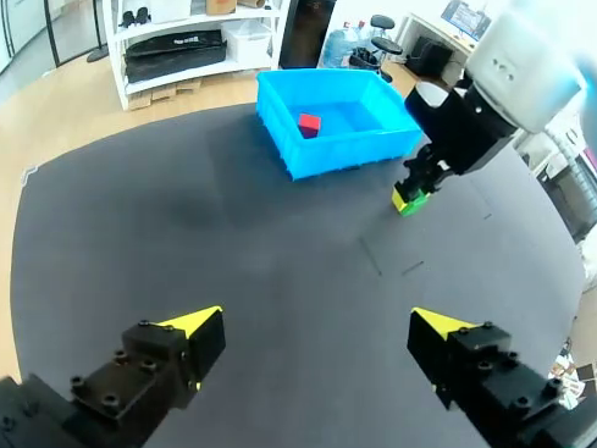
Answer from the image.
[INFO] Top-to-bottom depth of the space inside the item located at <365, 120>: 6.6 cm
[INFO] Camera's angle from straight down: 31°
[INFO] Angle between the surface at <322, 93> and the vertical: 6°
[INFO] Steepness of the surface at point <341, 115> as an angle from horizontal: 2°
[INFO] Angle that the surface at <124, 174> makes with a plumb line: 90°
